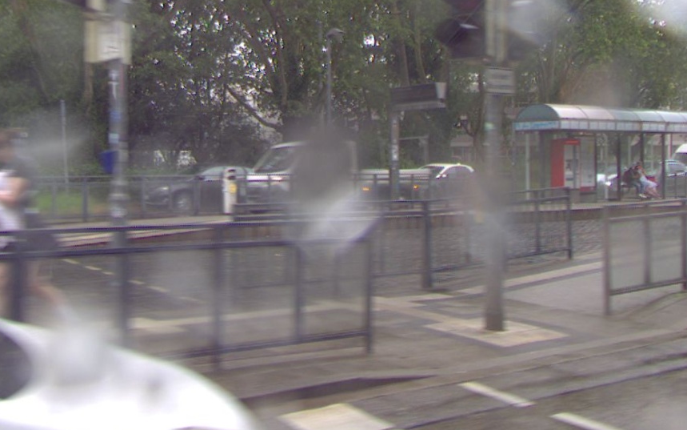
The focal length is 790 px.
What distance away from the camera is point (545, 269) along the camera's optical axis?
10748mm

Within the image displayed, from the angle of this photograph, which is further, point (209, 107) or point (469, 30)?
point (209, 107)

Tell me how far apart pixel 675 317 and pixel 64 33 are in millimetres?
29178

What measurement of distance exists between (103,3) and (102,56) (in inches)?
18.4

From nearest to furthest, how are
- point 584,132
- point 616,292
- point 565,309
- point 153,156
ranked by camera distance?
point 565,309 < point 616,292 < point 584,132 < point 153,156

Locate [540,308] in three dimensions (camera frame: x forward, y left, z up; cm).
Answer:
(854, -191, -88)

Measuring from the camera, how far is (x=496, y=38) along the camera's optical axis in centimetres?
732

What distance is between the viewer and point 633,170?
29741 mm

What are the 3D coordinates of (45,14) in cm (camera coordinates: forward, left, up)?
(3478, 1396, 901)

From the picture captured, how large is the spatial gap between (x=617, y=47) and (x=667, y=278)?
3944cm

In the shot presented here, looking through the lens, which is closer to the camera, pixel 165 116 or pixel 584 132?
pixel 584 132

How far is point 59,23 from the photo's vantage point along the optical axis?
3421cm

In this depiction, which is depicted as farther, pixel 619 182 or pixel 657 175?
pixel 619 182

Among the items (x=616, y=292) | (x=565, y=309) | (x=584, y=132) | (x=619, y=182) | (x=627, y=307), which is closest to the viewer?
(x=565, y=309)

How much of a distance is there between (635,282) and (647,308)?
21.0 inches

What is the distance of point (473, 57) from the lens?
23.4 feet

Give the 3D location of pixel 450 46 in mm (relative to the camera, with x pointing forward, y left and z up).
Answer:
(7168, -912, 1430)

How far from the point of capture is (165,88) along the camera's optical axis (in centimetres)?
3202

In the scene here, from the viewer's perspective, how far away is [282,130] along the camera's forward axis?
121 ft

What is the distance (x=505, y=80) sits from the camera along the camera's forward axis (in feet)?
24.2

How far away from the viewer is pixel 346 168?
23.7 m

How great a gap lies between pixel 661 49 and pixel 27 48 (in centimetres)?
3312

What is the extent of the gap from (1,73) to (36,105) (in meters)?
3.08
